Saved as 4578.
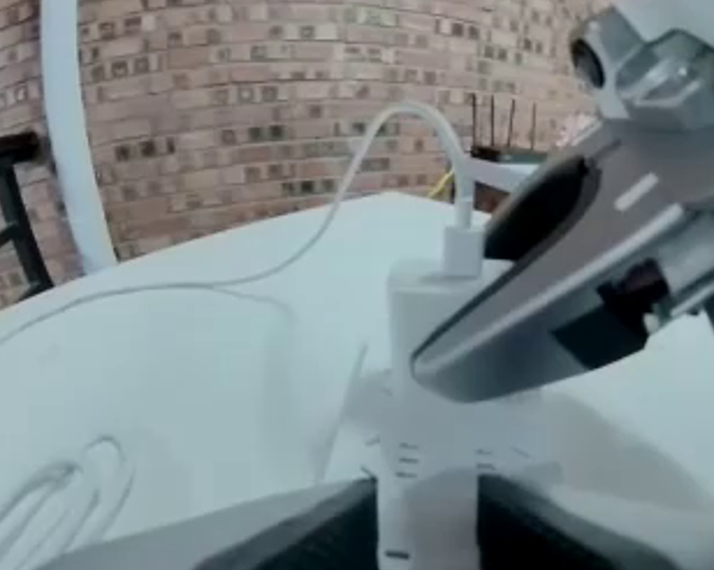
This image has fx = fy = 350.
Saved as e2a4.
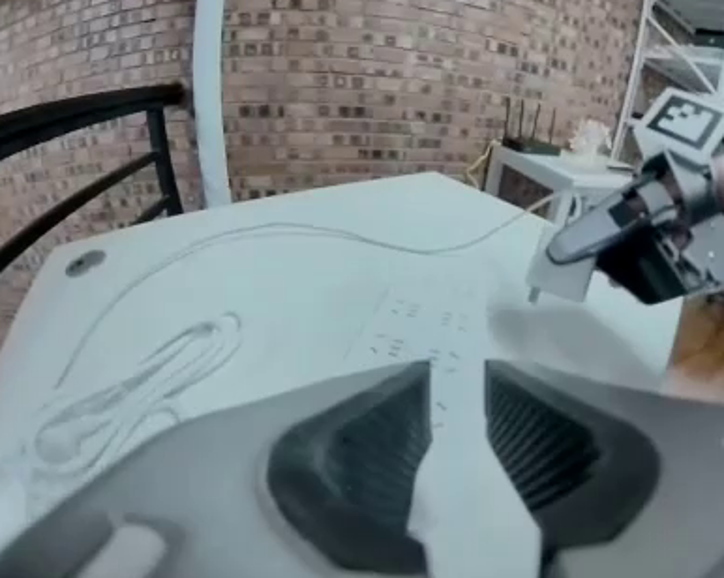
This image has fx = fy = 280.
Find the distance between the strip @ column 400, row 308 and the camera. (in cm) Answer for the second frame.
28.7 cm
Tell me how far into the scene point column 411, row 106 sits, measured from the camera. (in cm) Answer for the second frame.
100.4 cm
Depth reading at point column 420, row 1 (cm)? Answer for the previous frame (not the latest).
96.0 cm
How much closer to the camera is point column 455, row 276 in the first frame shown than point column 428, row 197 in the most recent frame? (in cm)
39.0 cm
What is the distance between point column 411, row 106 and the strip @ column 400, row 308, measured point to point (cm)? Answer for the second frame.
106.6 cm
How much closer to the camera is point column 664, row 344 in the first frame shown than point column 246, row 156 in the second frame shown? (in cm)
90.7 cm
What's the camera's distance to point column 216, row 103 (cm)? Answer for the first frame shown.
95.7 cm
